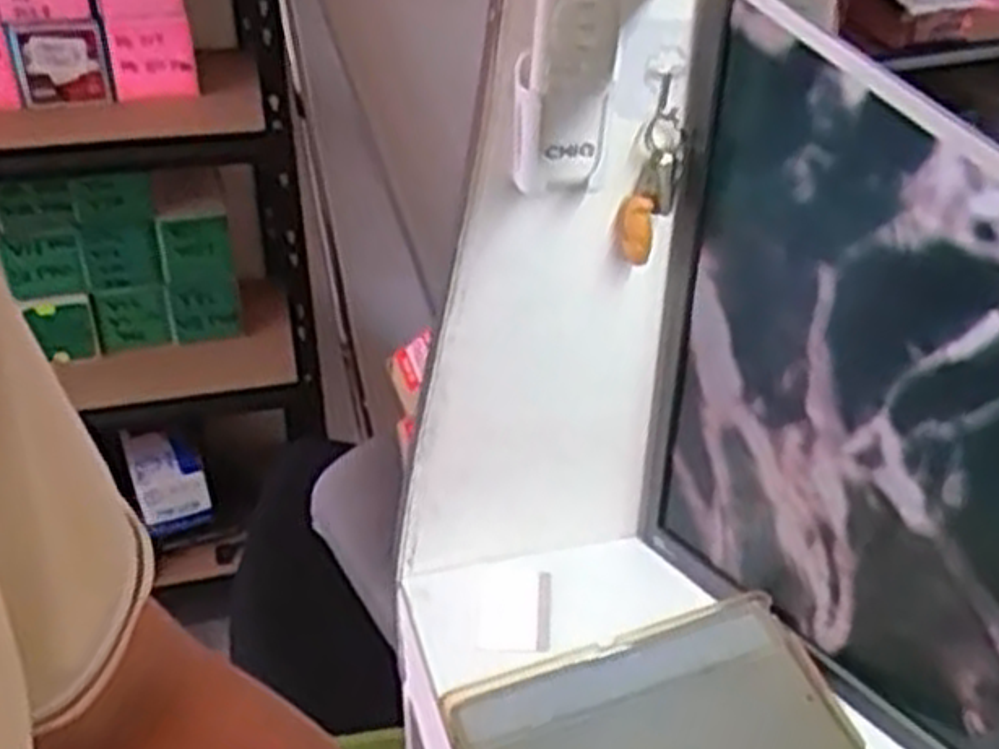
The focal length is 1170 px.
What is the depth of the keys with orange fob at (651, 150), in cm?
69.3
